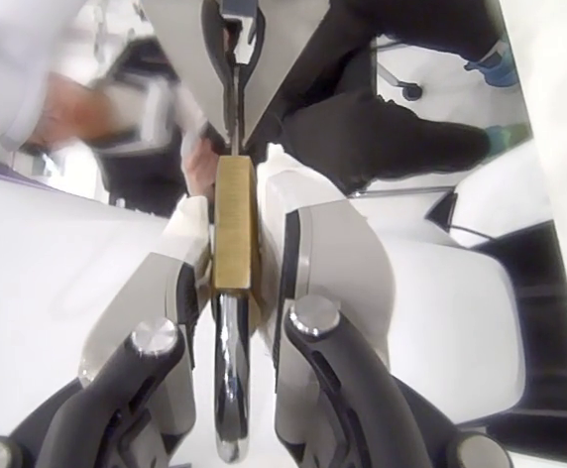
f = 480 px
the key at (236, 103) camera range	14 centimetres
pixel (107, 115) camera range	119 centimetres
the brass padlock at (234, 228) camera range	12 centimetres
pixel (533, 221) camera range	66 centimetres
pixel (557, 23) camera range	34 centimetres
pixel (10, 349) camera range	31 centimetres
